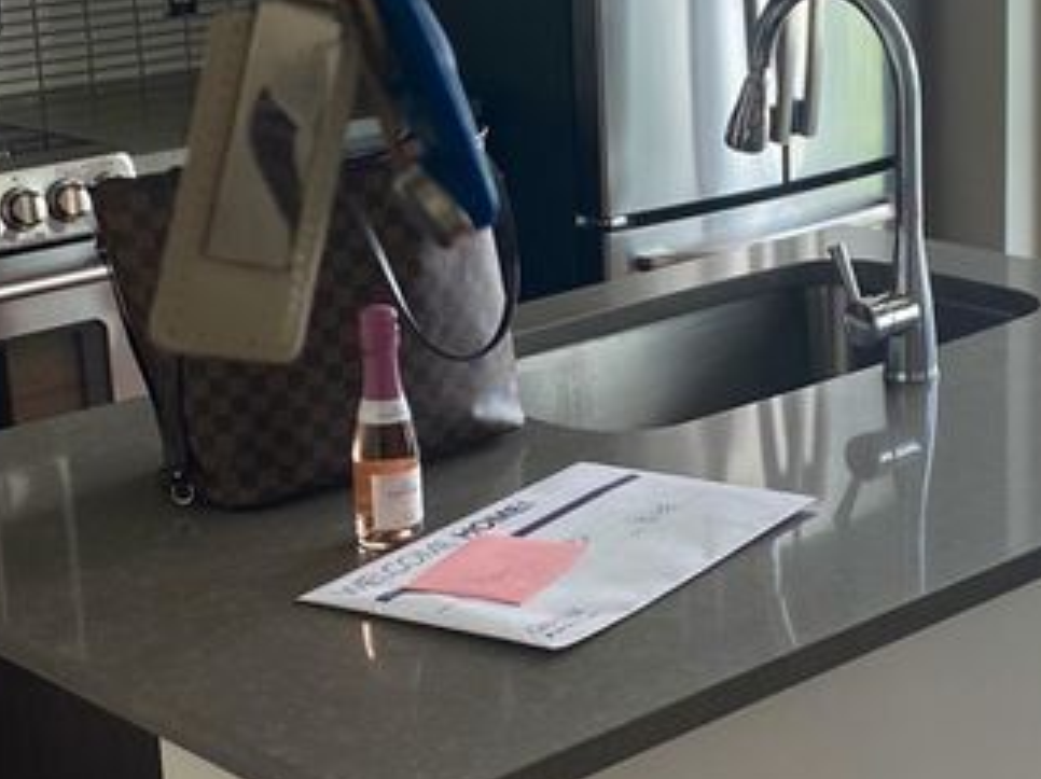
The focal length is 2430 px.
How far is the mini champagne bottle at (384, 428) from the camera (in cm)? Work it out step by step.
Edges: (377, 301), (392, 550)
Real size ~ 21.1 cm
Size in the image = sqrt((392 - 377)**2 + (550 - 301)**2) = 249 px
Distance from the camera = focal length * real size / size in the image = 2430 * 21.1 / 249 = 205.9 cm
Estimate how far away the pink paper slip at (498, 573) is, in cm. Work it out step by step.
Edges: (422, 573), (568, 573)
Real size ~ 11.8 cm
Size in the image = 568 - 422 = 146 px
Distance from the camera = focal length * real size / size in the image = 2430 * 11.8 / 146 = 196.4 cm
